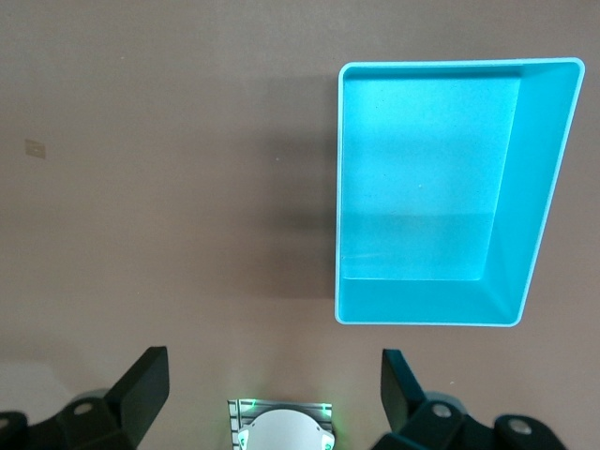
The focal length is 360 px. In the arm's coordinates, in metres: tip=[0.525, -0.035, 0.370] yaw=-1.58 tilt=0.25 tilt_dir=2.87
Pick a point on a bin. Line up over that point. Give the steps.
Bin: pixel (548, 197)
Spot straight below the gripper: (309, 175)
Offset right in the picture ≈ 0.273 m
Offset up in the picture ≈ -0.001 m
Picture right, in the arm's axes = (cos(yaw), sin(yaw)) = (cos(-1.58), sin(-1.58)) = (-0.009, -1.000)
Picture up, in the arm's axes = (-sin(yaw), cos(yaw)) = (1.000, -0.009)
Move = offset right × picture right + offset up × picture up = 0.273 × (-0.009, -1.000) + (-0.001) × (1.000, -0.009) = (-0.003, -0.273) m
Goal = tip + move = (0.525, -0.035) + (-0.003, -0.273) = (0.522, -0.308) m
Length of the move = √((-0.003)² + (-0.273)²) = 0.273 m
Already lined up (within 0.02 m)? 0.273 ≥ 0.02, so no
